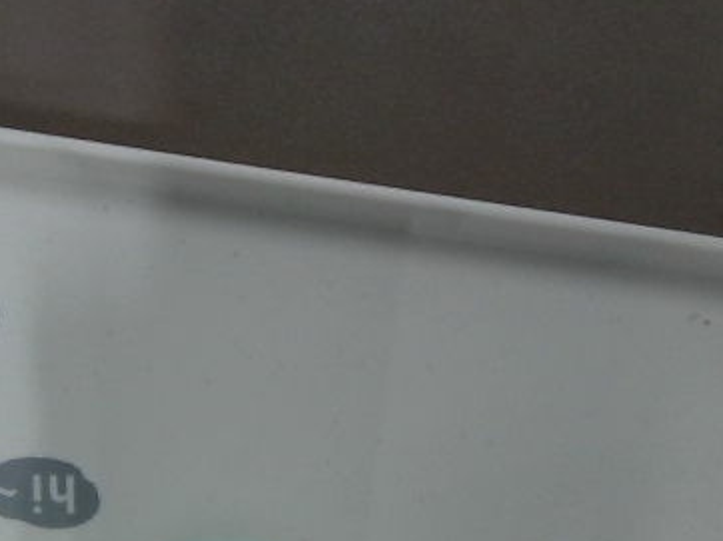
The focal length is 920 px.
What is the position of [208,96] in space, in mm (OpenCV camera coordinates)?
(-34, -38, 203)

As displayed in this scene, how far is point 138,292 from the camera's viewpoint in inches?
7.92

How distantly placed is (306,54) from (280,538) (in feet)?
0.353

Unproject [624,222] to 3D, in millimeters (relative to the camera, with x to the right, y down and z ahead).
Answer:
(57, -10, 207)

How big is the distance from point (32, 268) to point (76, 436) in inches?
1.54

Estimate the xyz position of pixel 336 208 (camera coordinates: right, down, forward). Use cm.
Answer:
(-0.5, -1.3, 19.9)

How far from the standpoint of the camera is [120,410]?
20.2cm

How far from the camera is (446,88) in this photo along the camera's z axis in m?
0.204

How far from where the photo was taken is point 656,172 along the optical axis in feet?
0.677

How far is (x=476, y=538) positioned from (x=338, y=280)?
65mm

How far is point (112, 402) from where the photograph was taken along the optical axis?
20.2cm

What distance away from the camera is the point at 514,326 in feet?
0.669

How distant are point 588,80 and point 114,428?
12.9 centimetres

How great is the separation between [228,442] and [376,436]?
0.033 meters

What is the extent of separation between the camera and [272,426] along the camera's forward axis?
20.4 centimetres

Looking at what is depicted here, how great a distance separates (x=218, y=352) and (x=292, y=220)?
0.110 ft

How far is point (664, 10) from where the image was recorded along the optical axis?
0.204 meters

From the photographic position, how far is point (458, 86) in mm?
204
